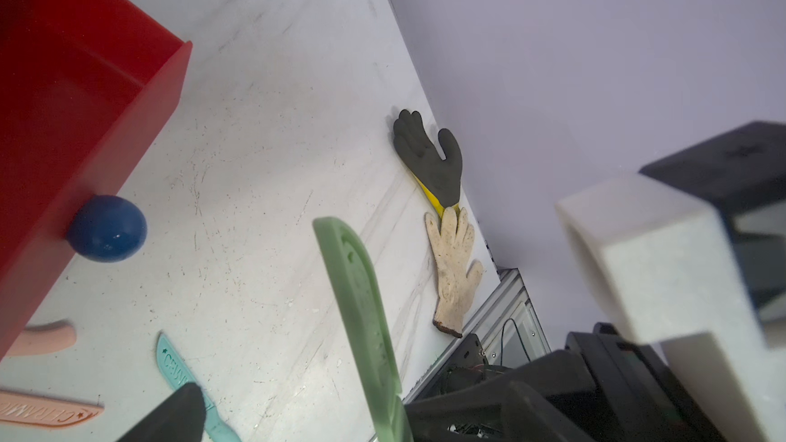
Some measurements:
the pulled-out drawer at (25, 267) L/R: left
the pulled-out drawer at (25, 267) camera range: 12 cm
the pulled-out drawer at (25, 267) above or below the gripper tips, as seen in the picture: above
